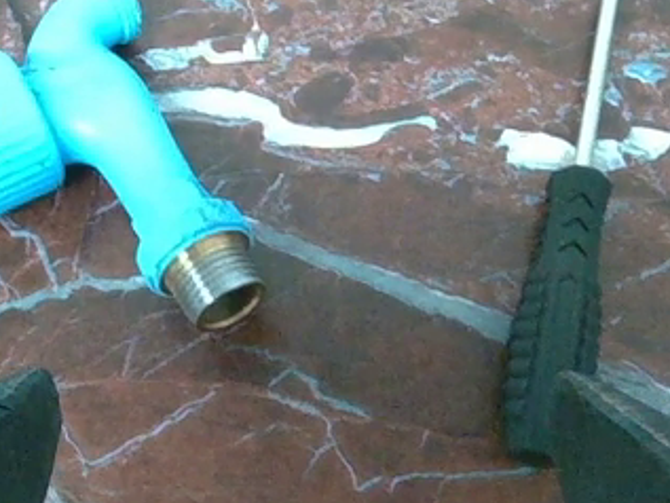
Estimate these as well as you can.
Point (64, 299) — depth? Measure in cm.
20.7
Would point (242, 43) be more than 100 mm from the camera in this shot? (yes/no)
Yes.
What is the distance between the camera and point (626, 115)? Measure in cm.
22.8
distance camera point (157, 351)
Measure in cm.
20.1
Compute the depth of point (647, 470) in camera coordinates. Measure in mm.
109
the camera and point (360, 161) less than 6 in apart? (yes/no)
No.
